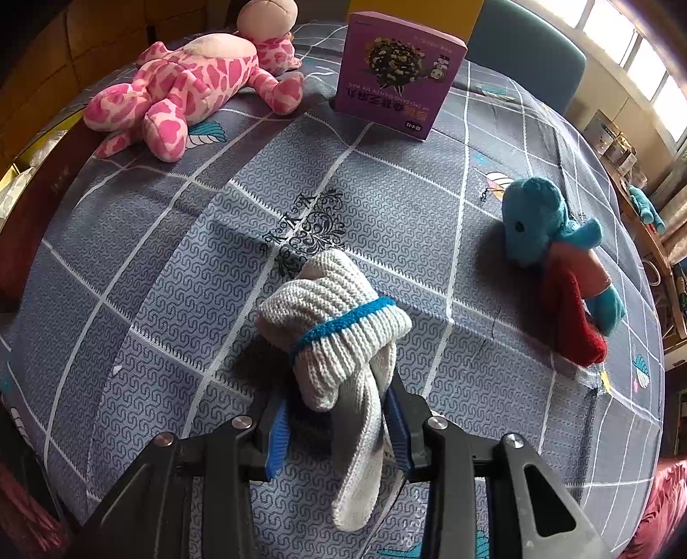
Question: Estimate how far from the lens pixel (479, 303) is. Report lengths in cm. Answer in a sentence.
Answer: In camera coordinates, pixel (479, 303) has a depth of 16.0 centimeters.

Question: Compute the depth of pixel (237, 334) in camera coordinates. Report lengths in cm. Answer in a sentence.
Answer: Pixel (237, 334) appears at a camera distance of 11.9 centimeters.

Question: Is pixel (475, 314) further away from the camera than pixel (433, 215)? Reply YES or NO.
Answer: NO

